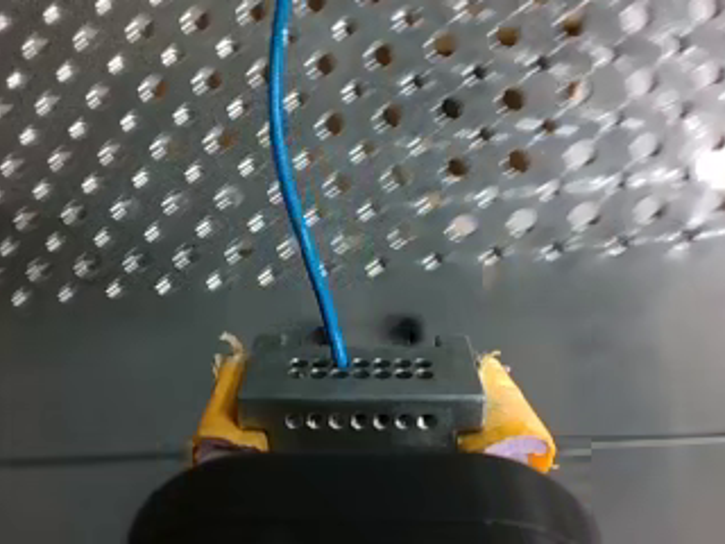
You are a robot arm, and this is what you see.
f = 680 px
Query: Are the camera and the point at (309, 171) separated by more than 36 centimetres?
Result: nope
Query: How much is the distance from the point at (449, 164) to the point at (334, 275)? Report lengths in centimetres. Say it as you would aloud.
Result: six centimetres
Query: So how far away from us is the point at (288, 230) in this picture? Report lengths in centimetres. Say it as you would aloud.
Result: twenty-four centimetres
Query: Please give distance of the point at (309, 171) from the point at (411, 143). Report lengths in centimetres. Say it as you would aloud.
Result: four centimetres
Query: How far from the camera would you say the point at (334, 275) is? Report lengths in centimetres. Say it as you would aloud.
Result: twenty-four centimetres
Query: How far is the point at (268, 139) from where the picture was taken? Report lengths in centimetres. Say it as you would aloud.
Result: twenty-four centimetres
